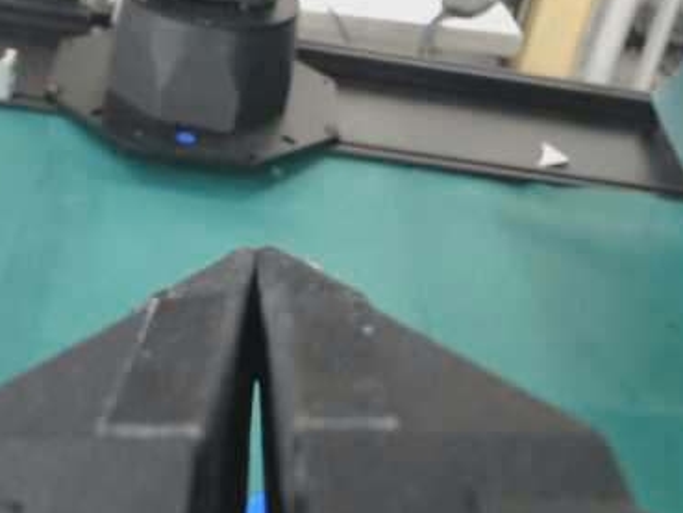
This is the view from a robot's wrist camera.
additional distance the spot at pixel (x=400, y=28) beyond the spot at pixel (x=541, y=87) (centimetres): 17.7
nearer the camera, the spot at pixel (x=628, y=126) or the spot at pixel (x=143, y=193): spot at pixel (x=143, y=193)
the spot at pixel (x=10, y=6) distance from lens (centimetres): 94.3
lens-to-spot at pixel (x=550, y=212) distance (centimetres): 85.2
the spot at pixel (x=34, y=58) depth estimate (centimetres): 90.1
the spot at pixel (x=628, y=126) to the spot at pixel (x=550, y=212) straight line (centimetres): 21.1
